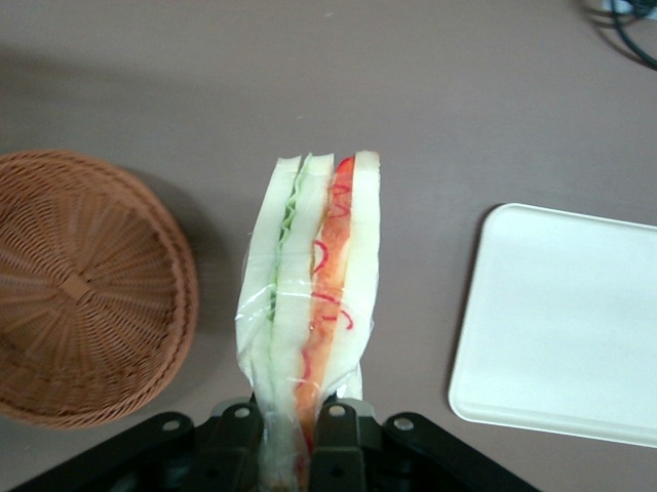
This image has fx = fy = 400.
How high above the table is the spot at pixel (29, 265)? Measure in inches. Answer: ~0.6 inches
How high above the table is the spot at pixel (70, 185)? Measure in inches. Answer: ~0.7 inches
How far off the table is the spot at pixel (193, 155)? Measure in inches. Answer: ~0.0 inches
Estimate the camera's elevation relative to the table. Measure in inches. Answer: ~18.0 inches
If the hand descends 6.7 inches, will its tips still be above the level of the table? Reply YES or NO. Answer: YES
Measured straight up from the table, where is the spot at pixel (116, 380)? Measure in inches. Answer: ~0.9 inches
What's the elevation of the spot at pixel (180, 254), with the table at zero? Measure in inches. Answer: ~2.3 inches
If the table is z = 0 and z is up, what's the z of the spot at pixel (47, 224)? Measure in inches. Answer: ~0.7 inches
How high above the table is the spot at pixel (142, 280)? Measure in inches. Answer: ~0.7 inches
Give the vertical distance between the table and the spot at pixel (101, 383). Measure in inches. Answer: ~0.8 inches
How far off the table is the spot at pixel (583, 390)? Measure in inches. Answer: ~0.0 inches
